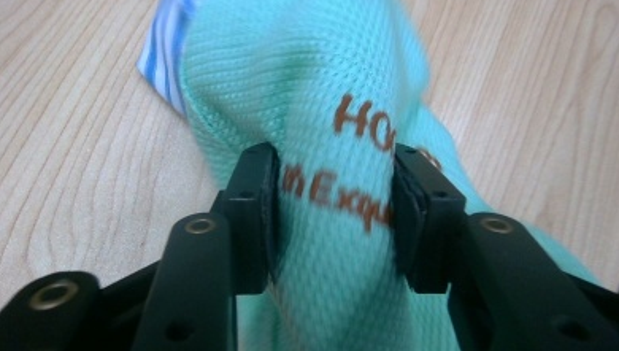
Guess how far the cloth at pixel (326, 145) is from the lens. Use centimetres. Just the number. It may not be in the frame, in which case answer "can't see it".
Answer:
8
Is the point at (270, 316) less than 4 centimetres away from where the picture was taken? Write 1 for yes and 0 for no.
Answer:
0
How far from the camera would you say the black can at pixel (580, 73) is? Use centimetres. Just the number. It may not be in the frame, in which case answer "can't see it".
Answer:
can't see it
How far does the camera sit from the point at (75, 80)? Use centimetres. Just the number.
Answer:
13
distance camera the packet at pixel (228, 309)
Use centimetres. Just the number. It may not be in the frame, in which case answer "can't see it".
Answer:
can't see it
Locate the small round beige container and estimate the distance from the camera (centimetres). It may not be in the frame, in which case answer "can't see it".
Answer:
can't see it
